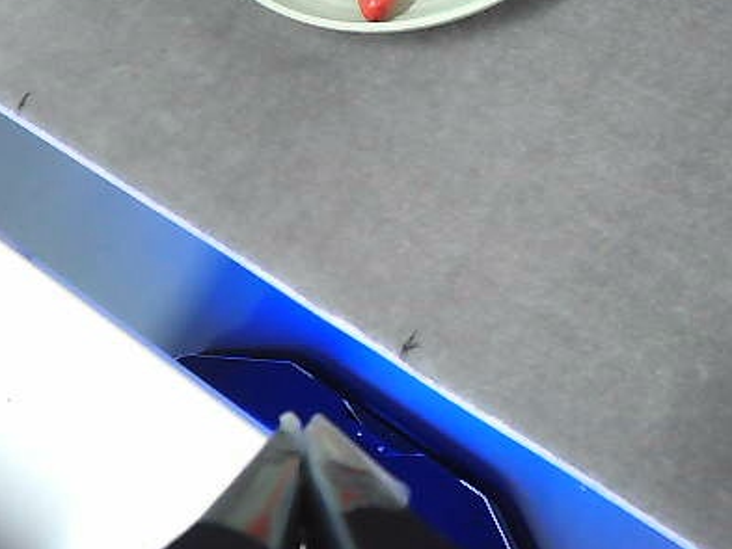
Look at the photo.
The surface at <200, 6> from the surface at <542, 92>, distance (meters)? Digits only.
0.158
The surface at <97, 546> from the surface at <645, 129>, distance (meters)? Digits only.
0.270
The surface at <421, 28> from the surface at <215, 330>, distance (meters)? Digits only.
0.835
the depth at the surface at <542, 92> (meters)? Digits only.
0.333
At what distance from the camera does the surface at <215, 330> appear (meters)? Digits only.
1.133
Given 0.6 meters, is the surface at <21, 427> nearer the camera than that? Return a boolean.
true
